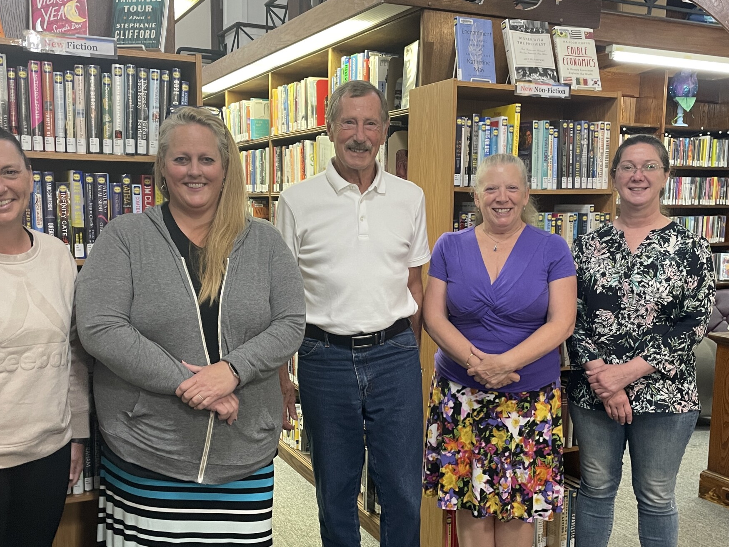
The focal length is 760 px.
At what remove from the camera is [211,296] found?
1816 mm

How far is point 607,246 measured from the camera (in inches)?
98.7

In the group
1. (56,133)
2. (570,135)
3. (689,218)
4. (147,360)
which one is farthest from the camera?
(689,218)

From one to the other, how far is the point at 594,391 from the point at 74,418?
159cm

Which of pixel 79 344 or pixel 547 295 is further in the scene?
pixel 547 295

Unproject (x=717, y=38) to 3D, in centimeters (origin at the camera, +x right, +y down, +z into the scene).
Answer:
(283, -188, 628)

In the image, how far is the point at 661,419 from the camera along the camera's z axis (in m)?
2.41

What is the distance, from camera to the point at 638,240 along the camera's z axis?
2.47m

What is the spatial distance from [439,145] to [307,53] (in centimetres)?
160

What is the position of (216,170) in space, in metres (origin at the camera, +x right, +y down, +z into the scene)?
(-0.36, -0.25, 1.85)

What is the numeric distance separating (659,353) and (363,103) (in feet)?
3.96

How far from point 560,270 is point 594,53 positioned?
1307 mm

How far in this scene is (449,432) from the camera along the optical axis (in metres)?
2.47

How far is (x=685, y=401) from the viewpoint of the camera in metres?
2.40

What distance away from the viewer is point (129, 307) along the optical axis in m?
1.78

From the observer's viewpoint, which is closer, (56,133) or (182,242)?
(182,242)

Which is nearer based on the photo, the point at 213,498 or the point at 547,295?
the point at 213,498

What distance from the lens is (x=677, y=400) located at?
7.86 ft

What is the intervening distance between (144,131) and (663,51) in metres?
4.94

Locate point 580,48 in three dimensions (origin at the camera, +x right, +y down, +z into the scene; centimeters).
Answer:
(89, -92, 320)

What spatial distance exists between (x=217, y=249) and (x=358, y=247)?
1.87ft

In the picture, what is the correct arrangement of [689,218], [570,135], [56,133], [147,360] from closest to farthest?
[147,360], [56,133], [570,135], [689,218]

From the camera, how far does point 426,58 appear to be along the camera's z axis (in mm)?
3197
